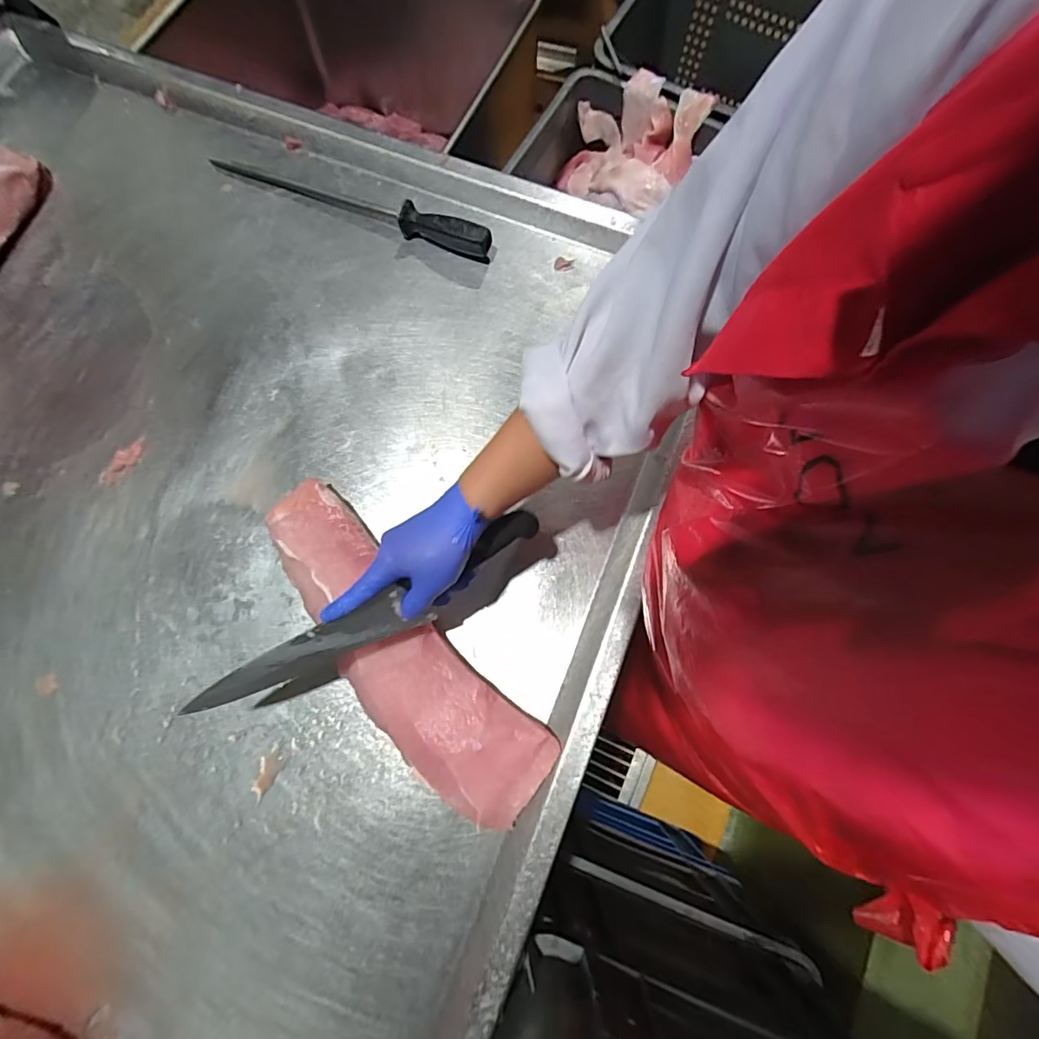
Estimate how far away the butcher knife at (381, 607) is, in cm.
46.7
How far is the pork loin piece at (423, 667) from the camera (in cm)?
52.9
